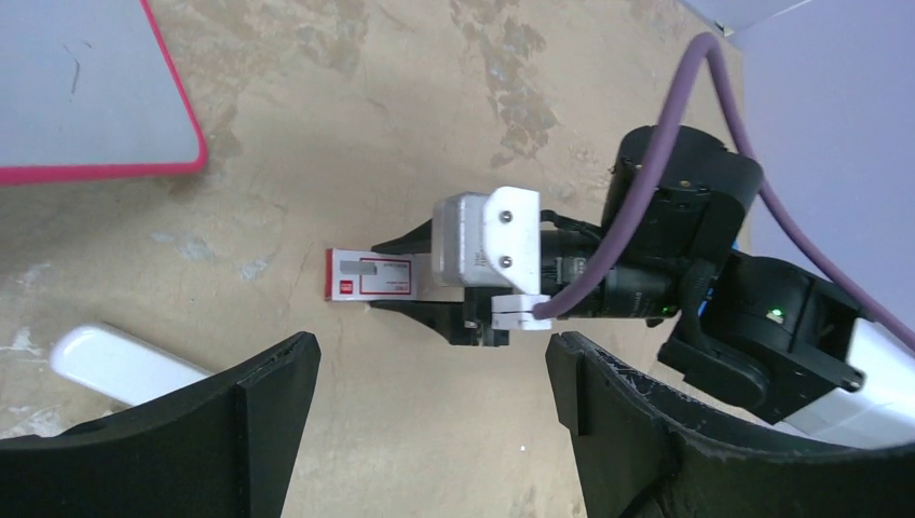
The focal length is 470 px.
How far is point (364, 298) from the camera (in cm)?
33.9
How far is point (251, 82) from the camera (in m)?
0.315
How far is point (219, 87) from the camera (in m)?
0.303
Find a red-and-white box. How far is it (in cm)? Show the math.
Location: (370, 275)
Edges: (326, 274), (417, 274)
Apparent size = 417 - 326 = 91 px
Physical size ≈ 6.9 cm
Depth = focal length × physical size / apparent size = 470 × 6.9 / 91 = 35.6 cm
